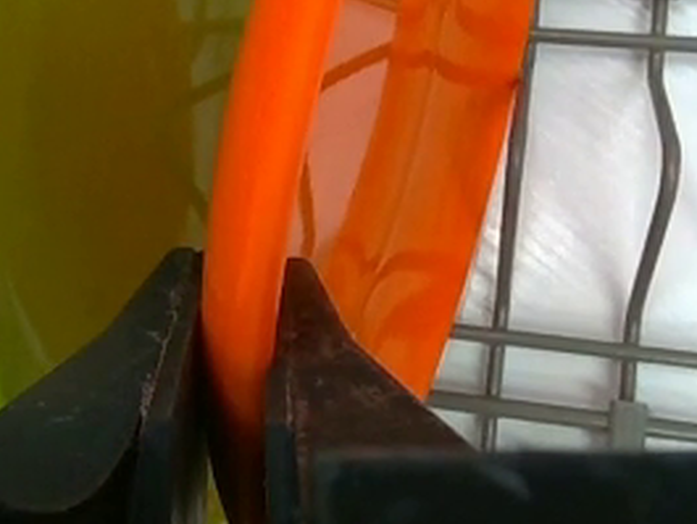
Can you tell me whether the spot at pixel [611, 377] or the spot at pixel [148, 491] is closer to the camera? Use a full sentence.

From the camera's viewpoint, the closer of the spot at pixel [611, 377] and the spot at pixel [148, 491] is the spot at pixel [148, 491].

What's the camera's distance to the spot at pixel [387, 211]? Use a full sentence.

The camera sees the spot at pixel [387, 211] at a depth of 203 millimeters.

what is distance of the spot at pixel [508, 35] to the camera
Use a full sentence.

The estimated depth of the spot at pixel [508, 35] from the camera is 222 millimeters.

Estimate how far from the lens the spot at pixel [466, 211] is. Use a full sentence.

Along the camera's viewing axis, the spot at pixel [466, 211] is 226 millimeters out.

Let me know the depth of the spot at pixel [343, 114]. Use a full sentence.

The spot at pixel [343, 114] appears at a camera distance of 180 millimeters.

Where along the depth axis is the spot at pixel [427, 19], counting from the camera? Use a full sentence.

The distance between the lens and the spot at pixel [427, 19] is 197 millimeters.

